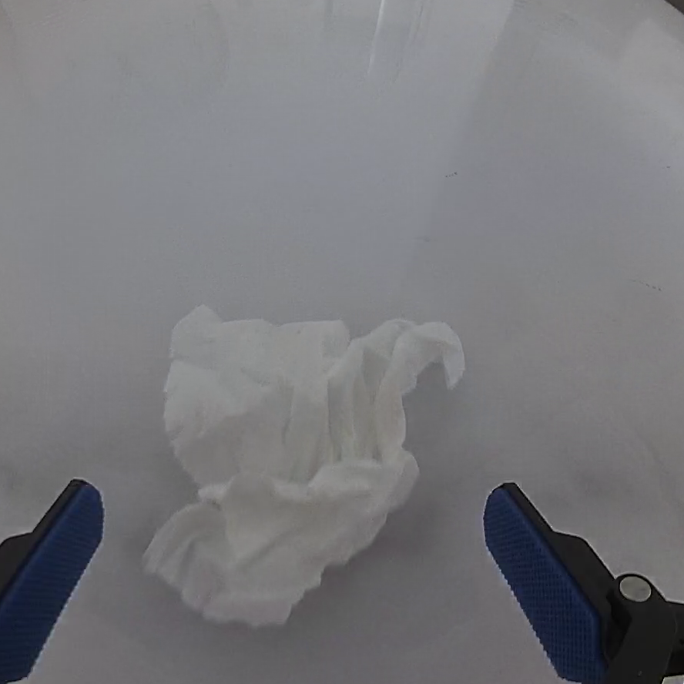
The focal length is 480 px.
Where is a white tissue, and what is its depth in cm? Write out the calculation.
Location: (286, 421)
Edge pixels: (175, 453), (415, 482)
Apparent size = sqrt((415 - 175)**2 + (482 - 453)**2) = 242 px
Actual size ~ 6.3 cm
Distance from the camera = focal length * actual size / apparent size = 480 * 6.3 / 242 = 12.5 cm
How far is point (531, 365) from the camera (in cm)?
14.9
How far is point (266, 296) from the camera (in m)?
0.16
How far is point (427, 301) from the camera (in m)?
0.16
